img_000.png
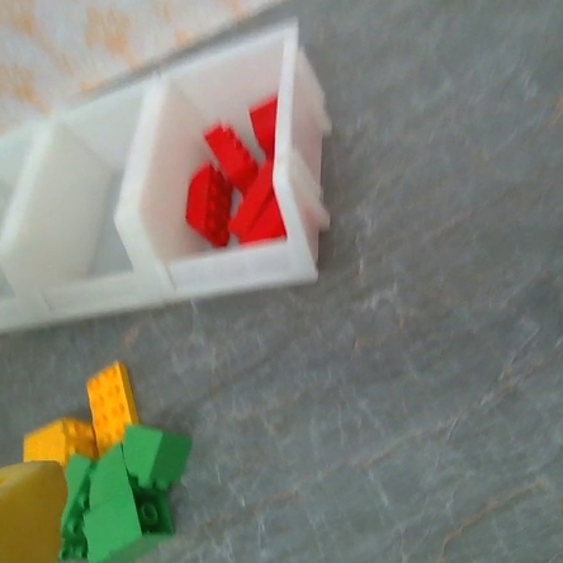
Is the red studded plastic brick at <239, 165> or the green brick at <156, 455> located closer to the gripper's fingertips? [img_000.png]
the green brick
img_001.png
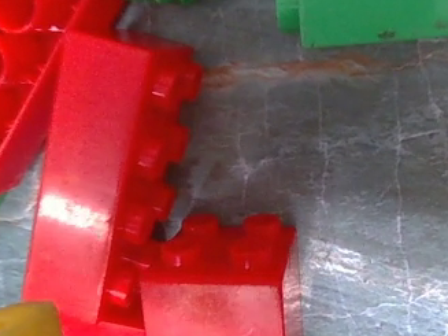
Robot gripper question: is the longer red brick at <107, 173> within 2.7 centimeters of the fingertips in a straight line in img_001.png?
nope
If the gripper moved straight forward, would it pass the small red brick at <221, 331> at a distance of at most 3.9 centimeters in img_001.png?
yep
